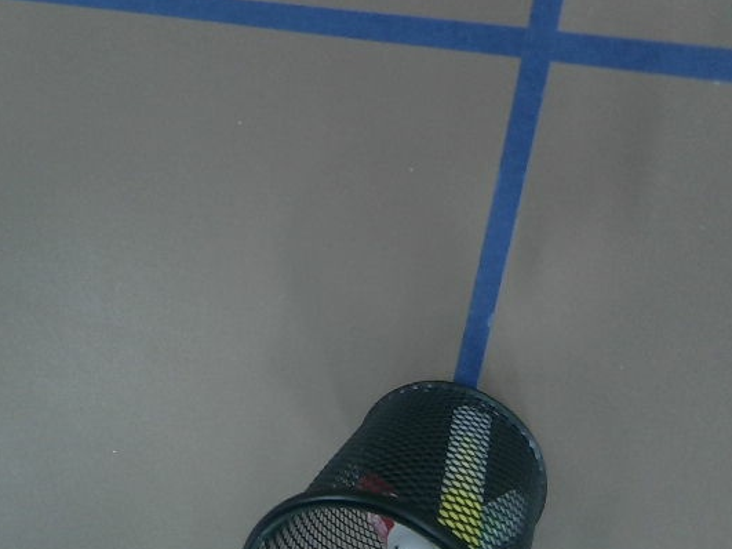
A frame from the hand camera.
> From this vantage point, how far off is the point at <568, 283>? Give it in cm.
about 23.9 cm
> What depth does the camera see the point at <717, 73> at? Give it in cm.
about 20.8 cm
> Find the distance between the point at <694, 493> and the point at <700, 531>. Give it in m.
about 0.016 m
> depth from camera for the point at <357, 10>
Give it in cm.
about 24.5 cm
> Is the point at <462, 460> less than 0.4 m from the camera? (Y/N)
Y
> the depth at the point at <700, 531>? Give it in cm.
about 24.2 cm
